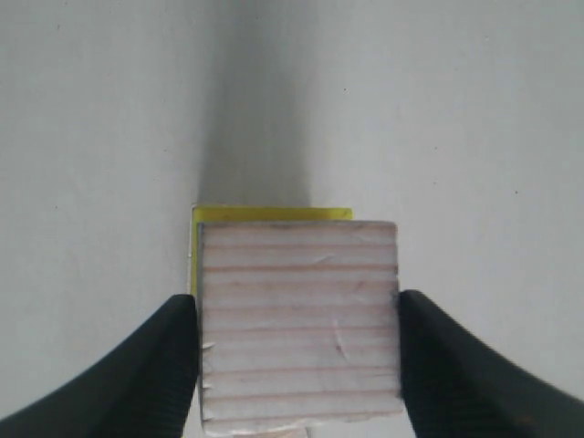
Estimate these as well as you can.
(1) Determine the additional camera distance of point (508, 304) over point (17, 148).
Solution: The gap is 44mm.
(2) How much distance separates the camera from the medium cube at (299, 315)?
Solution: The medium cube at (299, 315) sits about 108mm away.
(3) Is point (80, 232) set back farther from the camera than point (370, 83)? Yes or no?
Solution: no
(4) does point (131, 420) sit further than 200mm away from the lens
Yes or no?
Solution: no
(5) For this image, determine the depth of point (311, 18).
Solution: Looks like 332mm.
